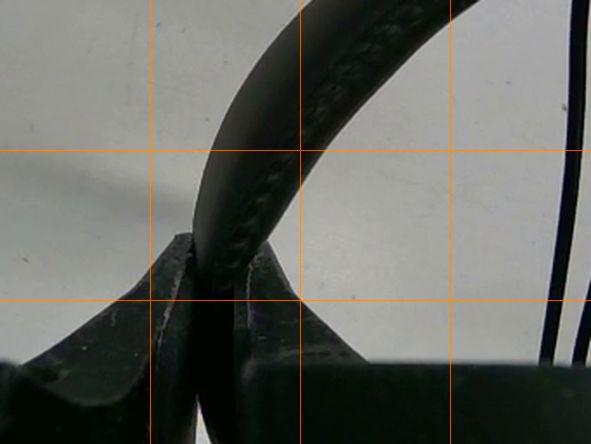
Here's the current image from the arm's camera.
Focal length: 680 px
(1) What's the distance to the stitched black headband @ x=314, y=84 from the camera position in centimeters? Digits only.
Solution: 10.2
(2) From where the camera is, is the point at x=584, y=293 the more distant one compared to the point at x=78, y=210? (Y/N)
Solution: Y.
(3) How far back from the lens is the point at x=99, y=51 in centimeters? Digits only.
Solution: 43.0
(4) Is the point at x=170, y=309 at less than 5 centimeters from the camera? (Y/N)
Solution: N.
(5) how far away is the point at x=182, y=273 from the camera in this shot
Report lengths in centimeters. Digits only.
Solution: 11.6
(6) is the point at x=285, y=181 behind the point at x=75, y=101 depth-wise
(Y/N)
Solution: N.
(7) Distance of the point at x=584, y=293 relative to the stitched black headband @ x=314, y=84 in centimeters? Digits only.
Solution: 50.1
